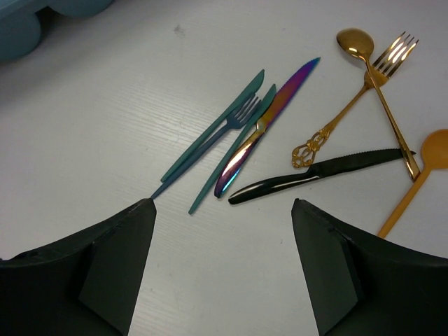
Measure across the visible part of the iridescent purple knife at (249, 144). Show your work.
Actual size ~ 20.3 cm
Edges: (214, 194), (309, 61)
Size in the image = sqrt((309 - 214)**2 + (194 - 61)**2) = 163 px
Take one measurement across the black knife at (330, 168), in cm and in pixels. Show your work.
Actual size ~ 19.7 cm
Edges: (230, 196), (399, 149)
Size in the image = sqrt((399 - 230)**2 + (196 - 149)**2) = 175 px
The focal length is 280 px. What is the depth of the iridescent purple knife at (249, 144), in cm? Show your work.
Depth = focal length * actual size / size in the image = 280 * 20.3 / 163 = 34.9 cm
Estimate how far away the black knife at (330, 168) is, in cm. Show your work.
Depth = focal length * actual size / size in the image = 280 * 19.7 / 175 = 31.5 cm
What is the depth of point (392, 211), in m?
0.29
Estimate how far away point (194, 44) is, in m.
0.36
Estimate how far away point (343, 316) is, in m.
0.08
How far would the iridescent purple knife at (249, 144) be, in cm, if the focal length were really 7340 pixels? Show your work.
Depth = focal length * actual size / size in the image = 7340 * 20.3 / 163 = 914.1 cm
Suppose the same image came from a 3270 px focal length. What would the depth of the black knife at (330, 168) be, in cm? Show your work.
Depth = focal length * actual size / size in the image = 3270 * 19.7 / 175 = 368.1 cm
